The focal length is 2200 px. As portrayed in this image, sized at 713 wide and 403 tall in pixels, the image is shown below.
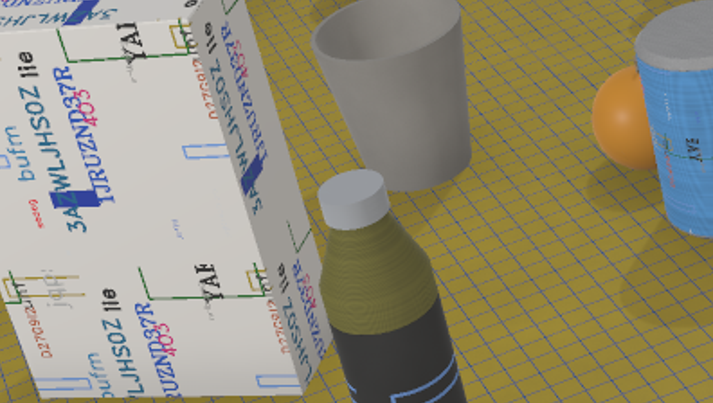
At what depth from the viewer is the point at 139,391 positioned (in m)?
1.16

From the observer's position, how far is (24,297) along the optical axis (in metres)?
1.15

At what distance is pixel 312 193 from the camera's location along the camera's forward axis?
1.30 m

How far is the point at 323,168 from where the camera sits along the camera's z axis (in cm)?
132.9

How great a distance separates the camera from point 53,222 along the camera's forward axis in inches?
43.74

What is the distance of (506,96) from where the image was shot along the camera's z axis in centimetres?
135.3

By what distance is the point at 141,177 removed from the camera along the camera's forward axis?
107.8 centimetres

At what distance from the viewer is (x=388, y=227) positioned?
0.98m

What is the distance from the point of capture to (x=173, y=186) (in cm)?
107.5
